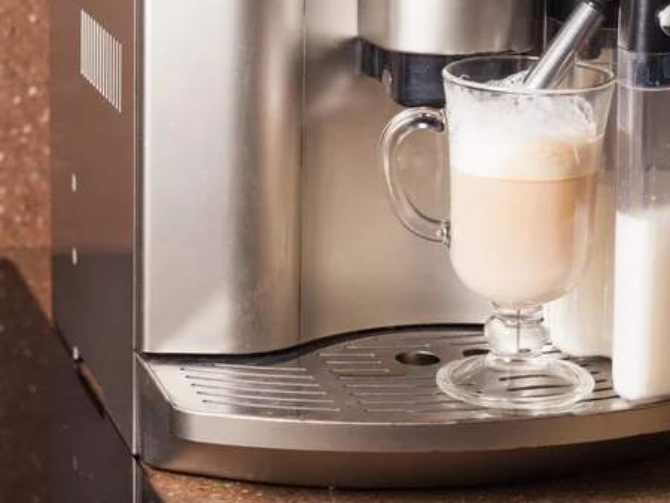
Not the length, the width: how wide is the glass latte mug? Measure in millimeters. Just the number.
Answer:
82
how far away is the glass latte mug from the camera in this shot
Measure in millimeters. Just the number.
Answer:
1072
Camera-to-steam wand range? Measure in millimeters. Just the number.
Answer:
1080
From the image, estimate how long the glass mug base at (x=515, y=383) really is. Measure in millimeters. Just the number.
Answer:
68
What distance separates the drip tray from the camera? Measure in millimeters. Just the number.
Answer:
1074
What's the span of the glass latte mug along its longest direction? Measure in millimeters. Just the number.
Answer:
149
